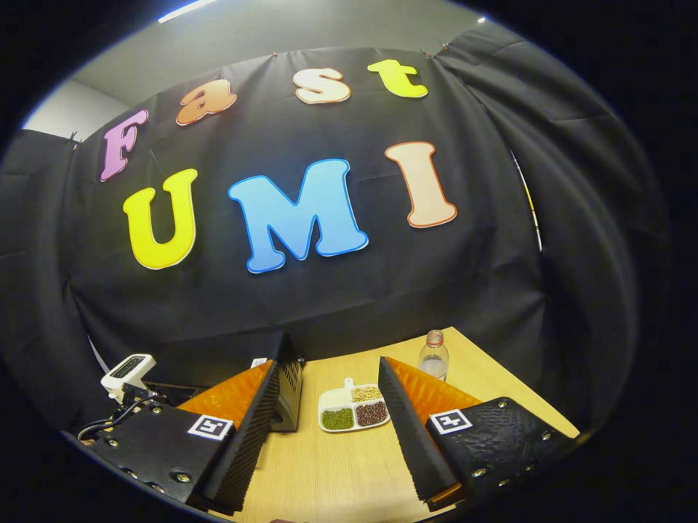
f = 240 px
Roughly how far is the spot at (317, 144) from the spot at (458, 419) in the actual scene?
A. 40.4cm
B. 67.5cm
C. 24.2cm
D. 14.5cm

B

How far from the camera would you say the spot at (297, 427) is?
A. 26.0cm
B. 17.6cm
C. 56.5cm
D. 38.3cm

D

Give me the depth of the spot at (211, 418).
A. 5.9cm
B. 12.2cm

A

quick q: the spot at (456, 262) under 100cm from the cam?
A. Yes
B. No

A

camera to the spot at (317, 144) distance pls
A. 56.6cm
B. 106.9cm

A

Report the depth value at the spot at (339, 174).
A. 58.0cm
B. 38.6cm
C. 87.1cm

A

